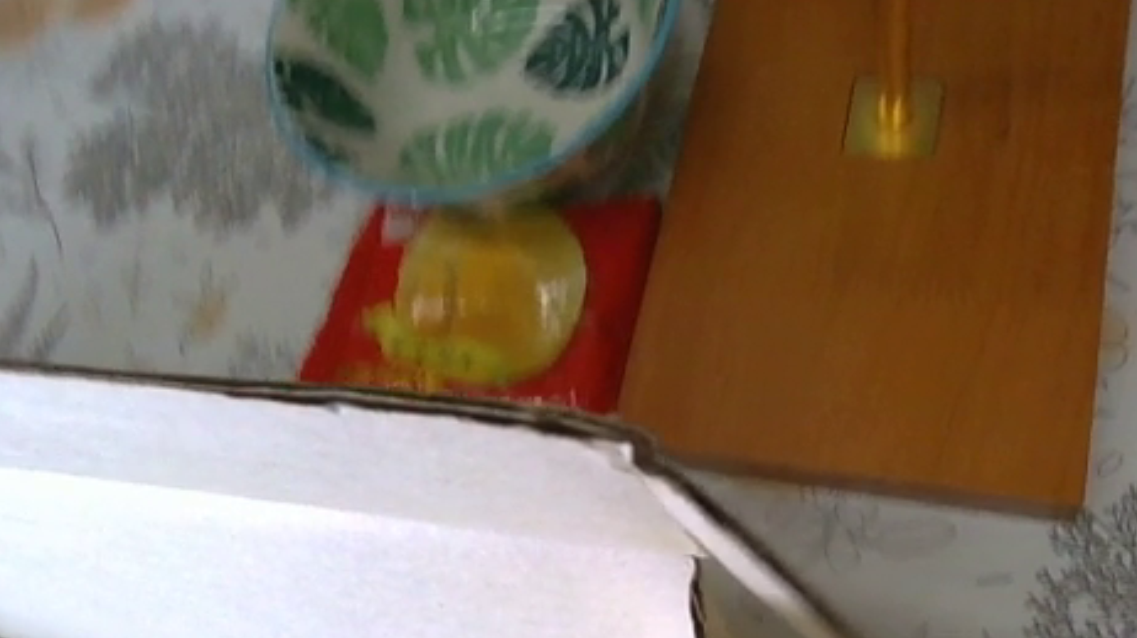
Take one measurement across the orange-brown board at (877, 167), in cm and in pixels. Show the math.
True size ≈ 11.7 cm
Edges: (685, 148), (1111, 192)
Size in the image = √((1111 - 685)² + (192 - 148)²) = 428 px
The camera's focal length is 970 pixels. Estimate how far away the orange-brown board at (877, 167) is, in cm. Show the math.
Depth = focal length · true size / size in the image = 970 · 11.7 / 428 = 26.5 cm
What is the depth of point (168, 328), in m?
0.320
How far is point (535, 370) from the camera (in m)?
0.268
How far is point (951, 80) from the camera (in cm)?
26.8
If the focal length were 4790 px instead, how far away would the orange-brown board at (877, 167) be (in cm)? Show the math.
Depth = focal length · true size / size in the image = 4790 · 11.7 / 428 = 130.9 cm
